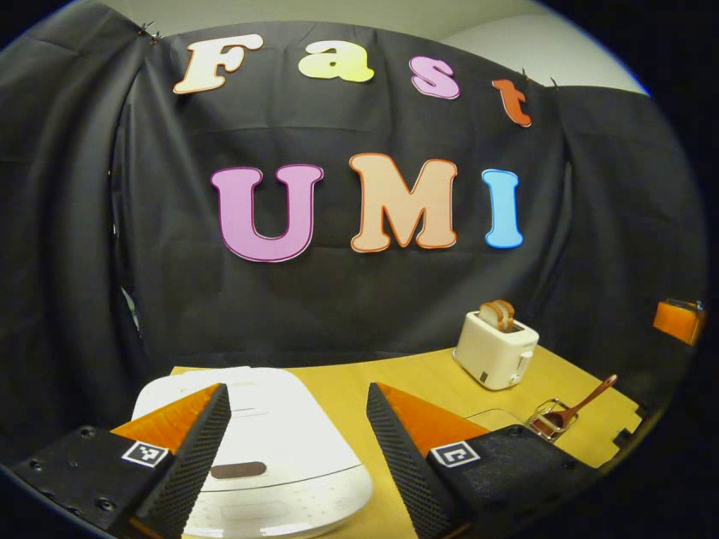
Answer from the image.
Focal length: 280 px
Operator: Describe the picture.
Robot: A gripper with two jaws faces a yellowish table holding a white rounded appliance, a toaster with bread and a brown-handled utensil, with colourful letters reading "Fast UMI" on a black curtain behind.
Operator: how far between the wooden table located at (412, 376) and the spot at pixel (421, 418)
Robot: 59.9 centimeters
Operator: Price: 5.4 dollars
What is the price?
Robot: The price is 5.4 dollars.
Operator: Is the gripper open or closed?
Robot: Open
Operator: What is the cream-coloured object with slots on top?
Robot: A toaster
